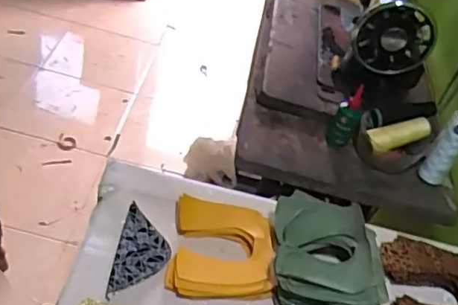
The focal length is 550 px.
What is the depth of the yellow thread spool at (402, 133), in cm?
94.7
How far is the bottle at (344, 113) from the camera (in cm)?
96.7
